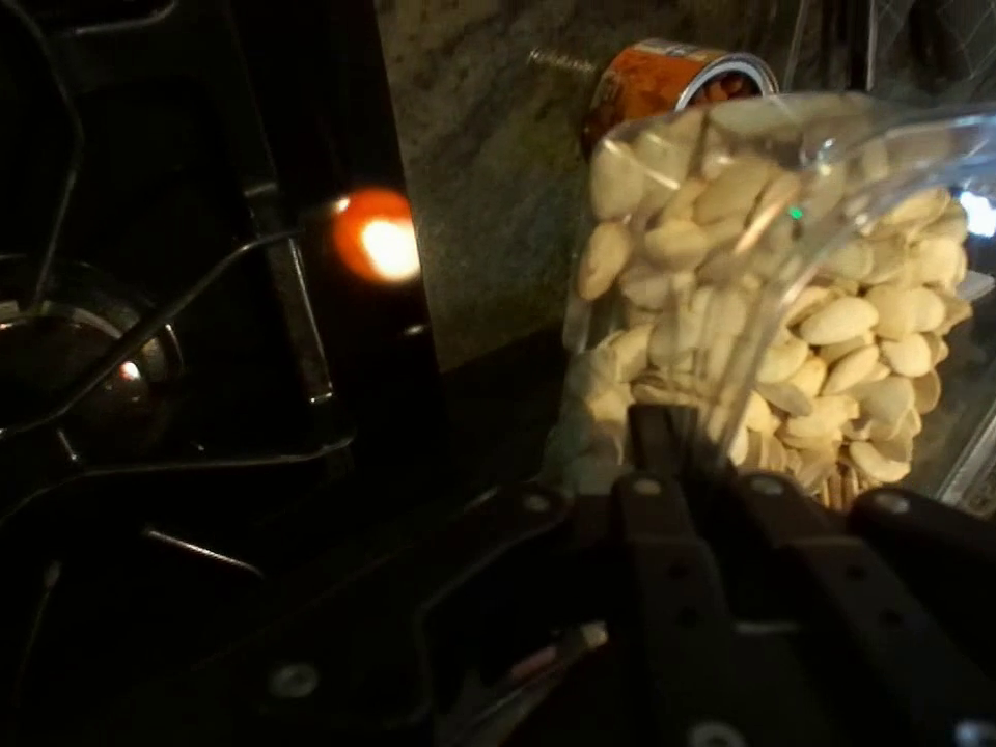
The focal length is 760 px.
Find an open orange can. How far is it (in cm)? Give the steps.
Pixel: (643, 88)
Endpoints: (589, 108), (748, 53)
Apparent size = sqrt((748 - 589)^2 + (108 - 53)^2) = 168 px
True size ≈ 8.6 cm
Depth = focal length * true size / apparent size = 760 * 8.6 / 168 = 38.9 cm
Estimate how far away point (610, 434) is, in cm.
16.2
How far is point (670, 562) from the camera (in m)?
0.098
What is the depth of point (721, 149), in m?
0.156
